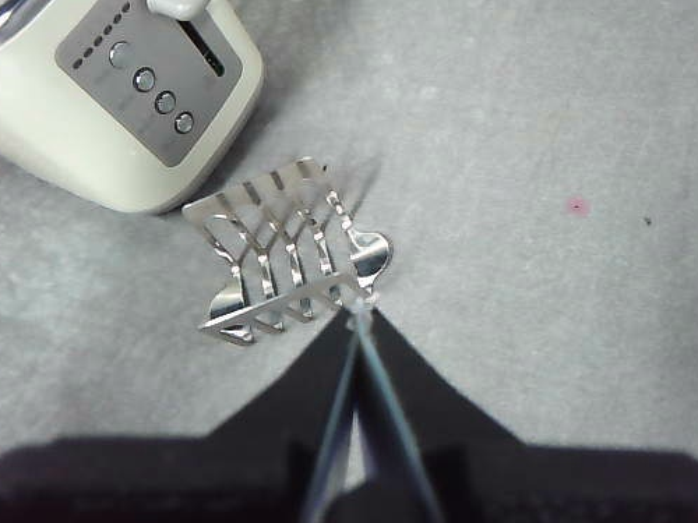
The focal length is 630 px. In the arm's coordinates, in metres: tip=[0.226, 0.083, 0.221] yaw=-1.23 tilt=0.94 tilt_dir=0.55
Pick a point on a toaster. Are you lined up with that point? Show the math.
Toaster: at (38, 74)
Going straight down, the gripper lands at: (478, 467)
Offset right in the image ≈ -0.175 m
Offset up in the image ≈ 0.152 m
Image right, in the arm's axes = (cos(yaw), sin(yaw)) = (cos(-1.23), sin(-1.23)) = (0.334, -0.942)
Image up, in the arm's axes = (-sin(yaw), cos(yaw)) = (0.942, 0.334)
Move = offset right * image right + offset up * image up = -0.175 * (0.334, -0.942) + 0.152 * (0.942, 0.334) = (0.085, 0.216) m
Goal = tip + move = (0.226, 0.083) + (0.085, 0.216) = (0.311, 0.299) m
Distance to move = sqrt(0.085^2 + 0.216^2) = 0.232 m
Lined up (within 0.02 m)? 0.232 >= 0.02, so no
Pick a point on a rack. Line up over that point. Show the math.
Rack: at (289, 248)
Going straight down, the gripper lands at: (478, 467)
Offset right in the image ≈ -0.106 m
Offset up in the image ≈ 0.127 m
Image right, in the arm's axes = (cos(yaw), sin(yaw)) = (cos(-1.23), sin(-1.23)) = (0.334, -0.942)
Image up, in the arm's axes = (-sin(yaw), cos(yaw)) = (0.942, 0.334)
Move = offset right * image right + offset up * image up = -0.106 * (0.334, -0.942) + 0.127 * (0.942, 0.334) = (0.084, 0.142) m
Goal = tip + move = (0.226, 0.083) + (0.084, 0.142) = (0.310, 0.225) m
Distance to move = sqrt(0.084^2 + 0.142^2) = 0.165 m
Lined up to begin with (within 0.02 m)? 0.165 >= 0.02, so no
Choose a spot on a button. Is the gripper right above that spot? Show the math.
Button: at (184, 123)
Going straight down, the gripper lands at: (478, 467)
Offset right in the image ≈ -0.152 m
Offset up in the image ≈ 0.184 m
Image right, in the arm's axes = (cos(yaw), sin(yaw)) = (cos(-1.23), sin(-1.23)) = (0.334, -0.942)
Image up, in the arm's axes = (-sin(yaw), cos(yaw)) = (0.942, 0.334)
Move = offset right * image right + offset up * image up = -0.152 * (0.334, -0.942) + 0.184 * (0.942, 0.334) = (0.123, 0.205) m
Goal = tip + move = (0.226, 0.083) + (0.123, 0.205) = (0.349, 0.288) m
Distance to move = sqrt(0.123^2 + 0.205^2) = 0.239 m
Lined up (within 0.02 m)? 0.239 >= 0.02, so no
